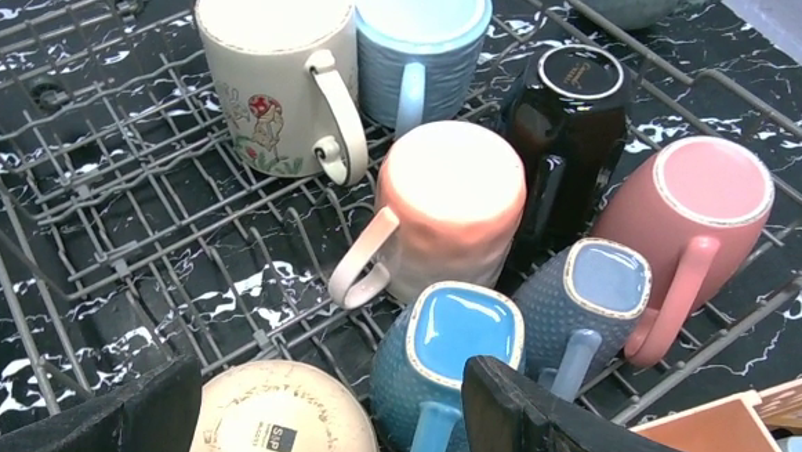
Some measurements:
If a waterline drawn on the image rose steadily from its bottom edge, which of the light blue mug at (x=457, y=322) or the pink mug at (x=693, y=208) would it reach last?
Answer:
the pink mug
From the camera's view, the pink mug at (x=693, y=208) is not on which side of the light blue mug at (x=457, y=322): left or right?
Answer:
left
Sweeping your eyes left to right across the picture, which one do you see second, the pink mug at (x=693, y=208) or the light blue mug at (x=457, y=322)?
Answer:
the pink mug
